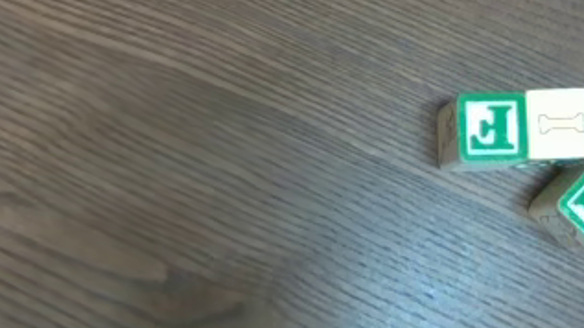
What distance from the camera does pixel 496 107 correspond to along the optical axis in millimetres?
264

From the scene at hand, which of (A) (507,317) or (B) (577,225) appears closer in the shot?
(B) (577,225)

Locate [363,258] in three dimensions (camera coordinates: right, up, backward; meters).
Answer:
(0.034, -0.045, -0.283)

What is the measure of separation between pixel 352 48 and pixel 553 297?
153 millimetres

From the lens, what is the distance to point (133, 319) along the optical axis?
0.896 ft

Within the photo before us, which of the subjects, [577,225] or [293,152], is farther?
[293,152]

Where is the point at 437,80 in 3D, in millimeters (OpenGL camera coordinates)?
(70, 40, -298)

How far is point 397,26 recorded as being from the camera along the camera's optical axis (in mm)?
301

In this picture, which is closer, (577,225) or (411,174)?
(577,225)

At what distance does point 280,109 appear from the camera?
0.29 meters

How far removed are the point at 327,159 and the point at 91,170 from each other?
112 mm

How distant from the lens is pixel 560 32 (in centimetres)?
30.4

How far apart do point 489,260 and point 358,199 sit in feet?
0.23

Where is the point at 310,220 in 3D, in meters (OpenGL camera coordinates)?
(0.009, -0.027, -0.284)

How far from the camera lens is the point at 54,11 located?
29.4cm

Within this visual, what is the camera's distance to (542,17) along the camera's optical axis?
1.001ft

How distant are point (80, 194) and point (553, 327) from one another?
23.4 cm

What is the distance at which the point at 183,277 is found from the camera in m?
0.28

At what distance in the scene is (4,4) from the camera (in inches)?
11.57

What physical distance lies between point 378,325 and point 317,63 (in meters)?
0.13

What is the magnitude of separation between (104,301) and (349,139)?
13.9 cm
